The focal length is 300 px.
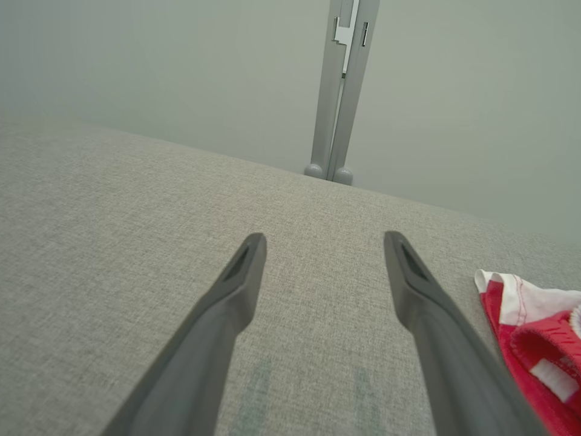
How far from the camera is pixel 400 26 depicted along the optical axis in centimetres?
40.8

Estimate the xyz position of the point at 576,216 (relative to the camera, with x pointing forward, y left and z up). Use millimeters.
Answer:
(474, -504, 3)

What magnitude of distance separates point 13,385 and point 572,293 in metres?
0.283

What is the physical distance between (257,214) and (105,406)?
140mm

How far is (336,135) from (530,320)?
0.432 m

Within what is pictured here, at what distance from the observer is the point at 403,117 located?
18.75 inches

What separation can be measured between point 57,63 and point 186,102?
0.269m

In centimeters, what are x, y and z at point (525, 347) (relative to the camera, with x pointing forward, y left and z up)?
(13.7, -11.7, -6.5)

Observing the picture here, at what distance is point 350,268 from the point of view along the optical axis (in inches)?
7.43

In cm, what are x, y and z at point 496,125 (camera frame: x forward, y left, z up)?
(43.4, -32.1, 14.5)

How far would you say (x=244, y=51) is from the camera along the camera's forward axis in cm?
48.5

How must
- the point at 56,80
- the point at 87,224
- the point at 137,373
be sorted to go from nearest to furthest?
the point at 137,373 < the point at 87,224 < the point at 56,80

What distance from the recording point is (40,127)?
0.316 metres

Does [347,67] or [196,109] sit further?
[196,109]

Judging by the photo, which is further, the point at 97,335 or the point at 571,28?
the point at 571,28

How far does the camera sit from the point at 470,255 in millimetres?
215

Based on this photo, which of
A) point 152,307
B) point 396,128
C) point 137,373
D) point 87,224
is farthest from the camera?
point 396,128

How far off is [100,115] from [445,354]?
747mm

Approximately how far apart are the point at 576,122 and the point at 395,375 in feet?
1.636

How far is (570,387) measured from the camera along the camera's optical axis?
119 millimetres

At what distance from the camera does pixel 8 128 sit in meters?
0.307

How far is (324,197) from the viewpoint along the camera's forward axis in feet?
0.860

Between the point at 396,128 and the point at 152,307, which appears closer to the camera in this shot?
the point at 152,307
